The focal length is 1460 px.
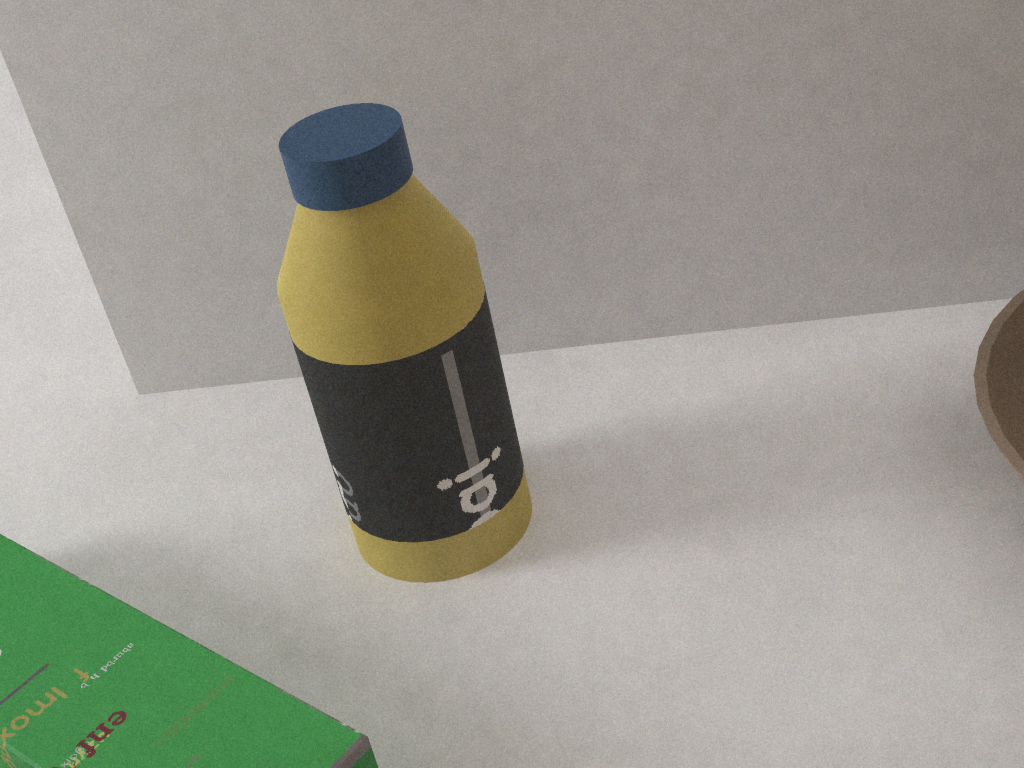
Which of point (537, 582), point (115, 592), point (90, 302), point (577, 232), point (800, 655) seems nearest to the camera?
point (800, 655)

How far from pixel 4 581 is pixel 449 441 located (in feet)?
0.389

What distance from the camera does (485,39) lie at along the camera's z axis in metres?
0.417

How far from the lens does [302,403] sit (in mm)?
479

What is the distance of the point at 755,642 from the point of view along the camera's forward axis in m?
0.361

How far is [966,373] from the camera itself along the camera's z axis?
43.2 cm

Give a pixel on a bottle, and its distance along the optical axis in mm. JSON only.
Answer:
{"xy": [398, 352], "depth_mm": 355}

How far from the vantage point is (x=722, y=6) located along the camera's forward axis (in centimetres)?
40.7

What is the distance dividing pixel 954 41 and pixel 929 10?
12mm

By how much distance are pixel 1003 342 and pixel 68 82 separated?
0.906ft

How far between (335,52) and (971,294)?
0.209 m

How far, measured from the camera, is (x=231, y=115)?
43.6cm

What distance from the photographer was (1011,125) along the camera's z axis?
0.423 m

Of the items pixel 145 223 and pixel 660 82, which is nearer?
pixel 660 82

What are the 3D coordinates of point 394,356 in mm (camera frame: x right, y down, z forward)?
(-29, -7, 355)

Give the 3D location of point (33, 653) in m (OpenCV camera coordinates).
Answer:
(-0.114, 0.064, 0.348)

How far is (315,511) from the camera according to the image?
433 mm

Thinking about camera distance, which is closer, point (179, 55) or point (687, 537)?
point (687, 537)
